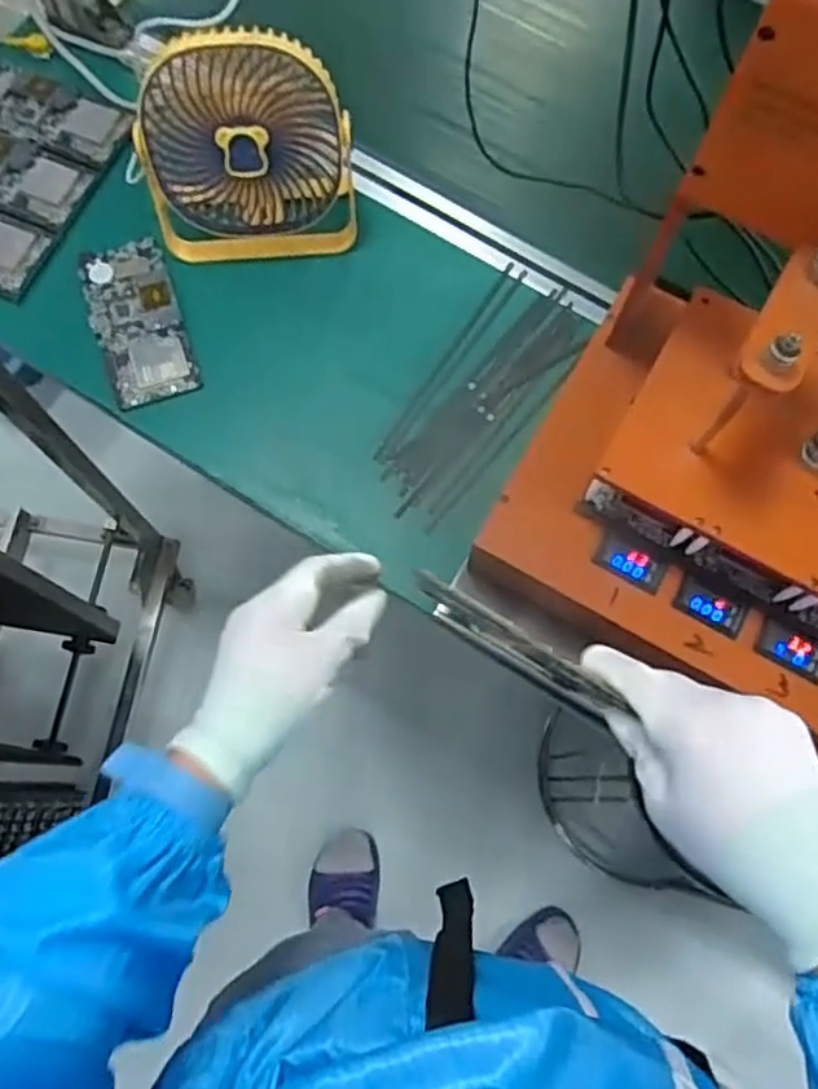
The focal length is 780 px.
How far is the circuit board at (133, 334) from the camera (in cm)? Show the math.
Edges: (112, 249), (159, 402)
Physical size ~ 13.5 cm
Size in the image = sqrt((159 - 112)**2 + (402 - 249)**2) = 160 px
Distance = focal length * physical size / size in the image = 780 * 13.5 / 160 = 65.8 cm
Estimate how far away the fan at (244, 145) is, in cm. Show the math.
Edges: (244, 28), (244, 260)
Physical size ~ 18.6 cm
Size in the image = 260 - 28 = 232 px
Distance = focal length * physical size / size in the image = 780 * 18.6 / 232 = 62.5 cm
